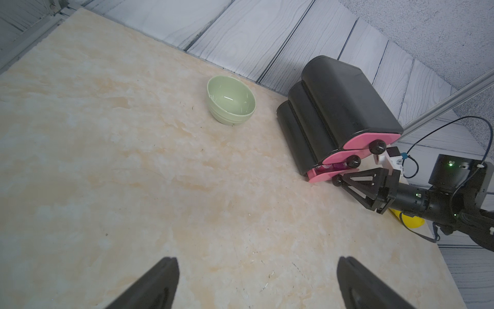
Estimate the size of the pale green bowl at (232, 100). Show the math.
Actual span ≈ 10.8 cm
Edges: (230, 77), (233, 125)
Span in pixels = √((233 - 230)² + (125 - 77)²) = 48 px
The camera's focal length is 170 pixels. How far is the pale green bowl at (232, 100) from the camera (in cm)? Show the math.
Depth = focal length × actual span / span in pixels = 170 × 10.8 / 48 = 38.3 cm
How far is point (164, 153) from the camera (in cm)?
31.4
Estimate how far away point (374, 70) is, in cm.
52.9
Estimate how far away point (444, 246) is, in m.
0.554
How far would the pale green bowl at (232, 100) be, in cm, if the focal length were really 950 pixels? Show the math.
Depth = focal length × actual span / span in pixels = 950 × 10.8 / 48 = 213.8 cm
